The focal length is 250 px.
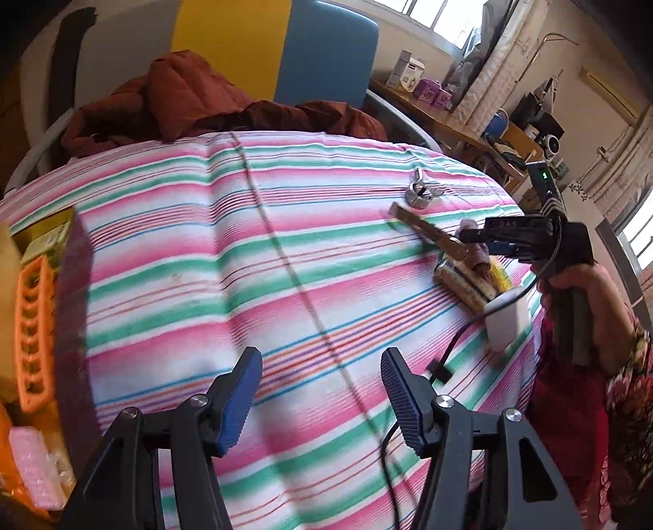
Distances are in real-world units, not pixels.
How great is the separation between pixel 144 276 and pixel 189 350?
0.079 m

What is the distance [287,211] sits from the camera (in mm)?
258

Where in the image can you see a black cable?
(447, 351)

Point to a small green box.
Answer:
(49,239)

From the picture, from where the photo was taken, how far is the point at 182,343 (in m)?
0.159

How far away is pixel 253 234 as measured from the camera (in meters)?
0.227

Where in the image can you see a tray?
[68,285]

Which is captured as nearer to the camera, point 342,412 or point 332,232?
point 342,412

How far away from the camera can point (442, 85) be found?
3.382ft

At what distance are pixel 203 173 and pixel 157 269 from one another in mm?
156

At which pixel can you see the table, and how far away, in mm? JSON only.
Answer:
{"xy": [286, 252], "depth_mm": 226}

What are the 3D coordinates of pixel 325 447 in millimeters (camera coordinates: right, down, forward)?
(3, 113, 146)

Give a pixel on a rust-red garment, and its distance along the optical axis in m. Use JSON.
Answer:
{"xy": [183, 98], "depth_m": 0.256}

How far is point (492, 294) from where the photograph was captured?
0.864ft

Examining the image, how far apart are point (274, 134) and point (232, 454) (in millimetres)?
420

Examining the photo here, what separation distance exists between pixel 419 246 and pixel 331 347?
0.605ft

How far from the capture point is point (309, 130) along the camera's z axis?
0.433m

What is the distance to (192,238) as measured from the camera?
211 millimetres

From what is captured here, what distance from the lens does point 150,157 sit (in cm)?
25.3

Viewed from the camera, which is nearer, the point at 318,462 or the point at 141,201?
the point at 318,462

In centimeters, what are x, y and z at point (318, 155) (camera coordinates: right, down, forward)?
(-0.3, -19.3, 34.3)

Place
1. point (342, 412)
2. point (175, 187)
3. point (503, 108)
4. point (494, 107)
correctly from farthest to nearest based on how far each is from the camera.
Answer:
point (503, 108) > point (494, 107) > point (175, 187) > point (342, 412)
